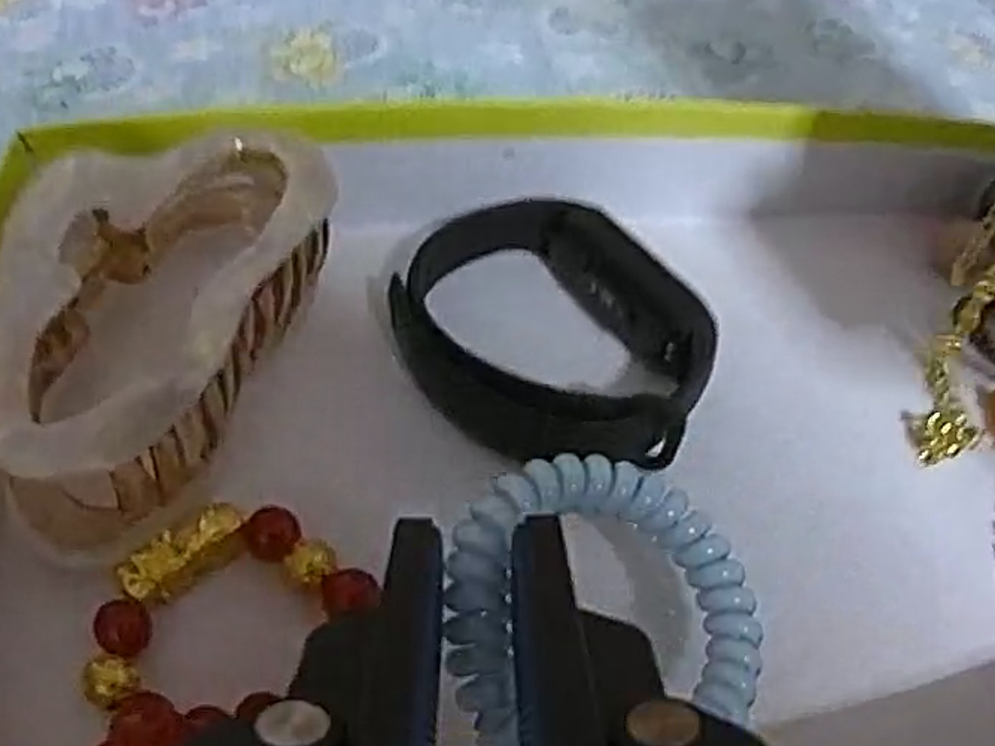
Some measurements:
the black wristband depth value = 18.8 cm.
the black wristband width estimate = 6.7 cm.
